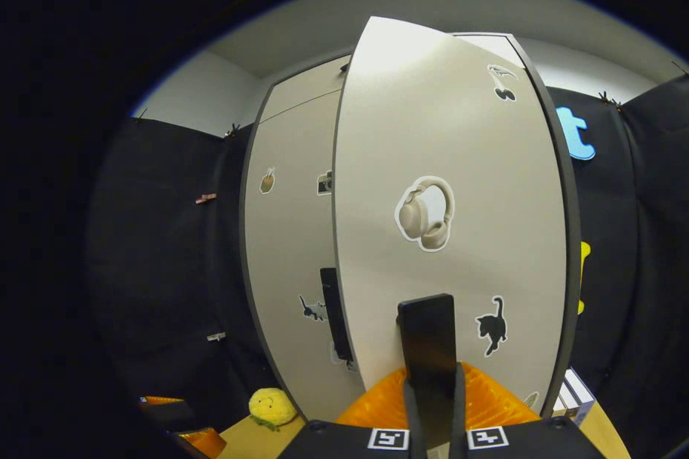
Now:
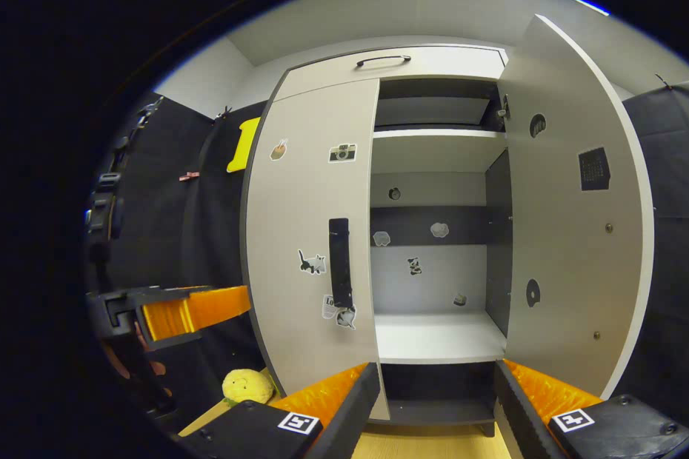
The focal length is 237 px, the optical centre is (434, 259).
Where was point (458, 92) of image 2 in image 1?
hidden
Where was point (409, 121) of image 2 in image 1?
hidden
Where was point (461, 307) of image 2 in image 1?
hidden
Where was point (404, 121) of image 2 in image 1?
hidden
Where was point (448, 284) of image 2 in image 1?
hidden
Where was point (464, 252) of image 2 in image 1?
hidden
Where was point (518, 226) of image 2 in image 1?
hidden
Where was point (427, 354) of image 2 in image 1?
hidden
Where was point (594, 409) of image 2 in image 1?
on the gripper
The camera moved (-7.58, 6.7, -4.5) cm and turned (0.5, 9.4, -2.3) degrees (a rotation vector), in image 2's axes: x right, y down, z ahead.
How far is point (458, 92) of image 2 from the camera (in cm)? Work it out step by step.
In image 1: hidden, so can't triangulate
Depth by eye ≈ 42.0 cm
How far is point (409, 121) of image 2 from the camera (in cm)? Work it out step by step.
In image 1: hidden, so can't triangulate
Depth by eye ≈ 58.1 cm
